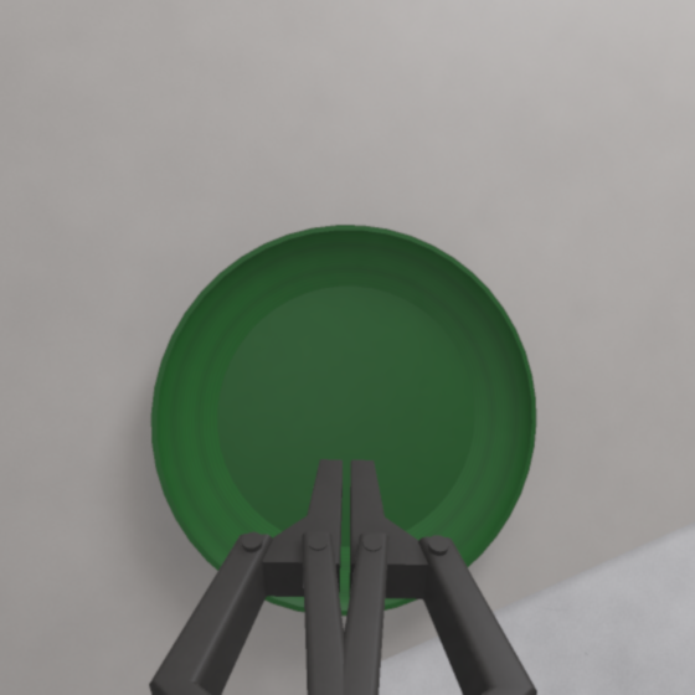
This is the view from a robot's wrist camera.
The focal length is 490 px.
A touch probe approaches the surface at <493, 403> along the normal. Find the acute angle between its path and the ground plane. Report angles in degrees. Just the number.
69

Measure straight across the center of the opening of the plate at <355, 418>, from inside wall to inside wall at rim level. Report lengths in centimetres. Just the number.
13.2

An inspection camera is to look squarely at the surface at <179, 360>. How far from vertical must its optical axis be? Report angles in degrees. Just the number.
32

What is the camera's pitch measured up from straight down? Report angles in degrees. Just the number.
9

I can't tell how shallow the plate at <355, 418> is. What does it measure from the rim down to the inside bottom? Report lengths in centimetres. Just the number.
0.9

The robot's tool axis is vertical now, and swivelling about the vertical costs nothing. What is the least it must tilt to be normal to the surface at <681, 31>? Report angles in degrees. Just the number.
0

